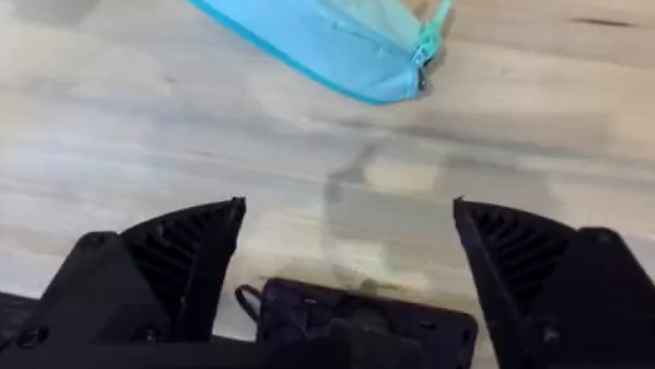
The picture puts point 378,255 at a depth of 43.5 cm.
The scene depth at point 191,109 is 43.9 cm.
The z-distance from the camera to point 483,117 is 40.7 cm.
